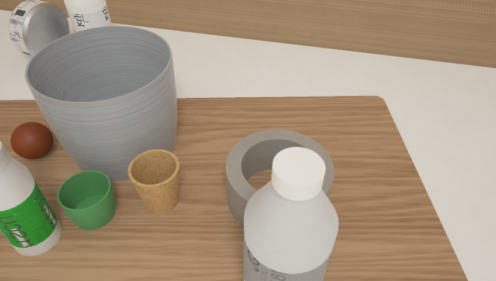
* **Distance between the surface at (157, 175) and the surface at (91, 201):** 73 mm
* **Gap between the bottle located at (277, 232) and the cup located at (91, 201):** 147 mm
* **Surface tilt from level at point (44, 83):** 88 degrees
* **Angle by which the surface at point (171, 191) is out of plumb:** 7 degrees
